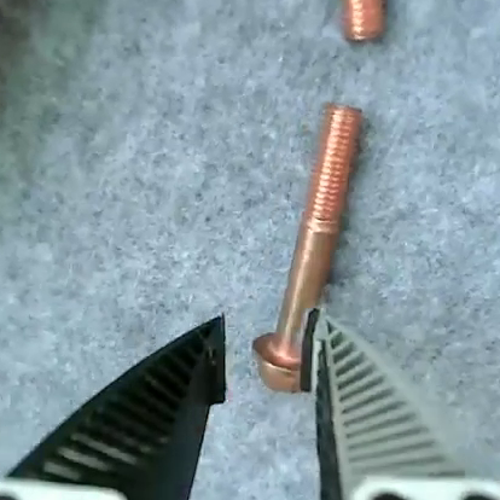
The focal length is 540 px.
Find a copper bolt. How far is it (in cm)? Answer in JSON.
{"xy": [310, 244], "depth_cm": 14.0}
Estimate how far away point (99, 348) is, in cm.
15.9
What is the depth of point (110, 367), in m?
0.16
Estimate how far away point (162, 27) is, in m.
0.12
